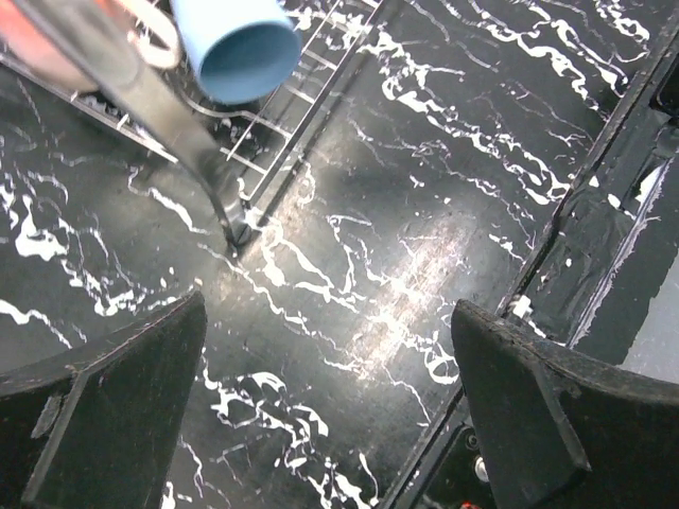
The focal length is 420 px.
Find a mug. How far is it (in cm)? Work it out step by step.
Location: (241, 42)
Endpoints: (187, 52), (300, 52)
Apparent size = 300 - 187 = 113 px
Actual size: about 7.9 cm
Distance = focal length * actual size / apparent size = 420 * 7.9 / 113 = 29.4 cm
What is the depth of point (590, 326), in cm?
39.7
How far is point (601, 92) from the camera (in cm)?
45.1
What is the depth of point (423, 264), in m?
0.383
